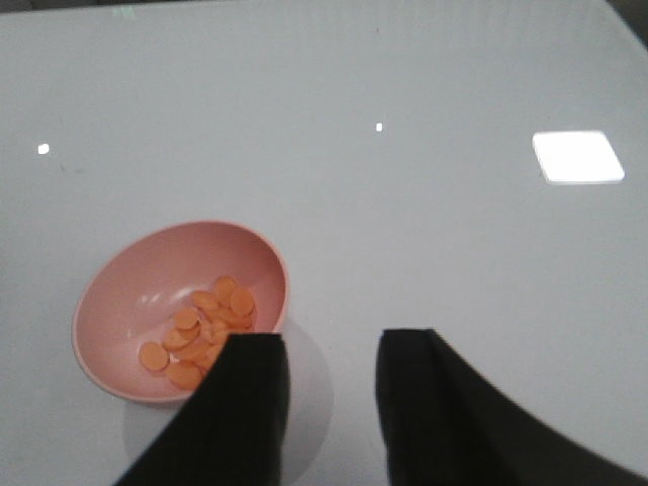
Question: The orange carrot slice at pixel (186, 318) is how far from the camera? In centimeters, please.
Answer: 35.1 centimeters

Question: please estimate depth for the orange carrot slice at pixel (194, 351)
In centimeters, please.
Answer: 34.0 centimeters

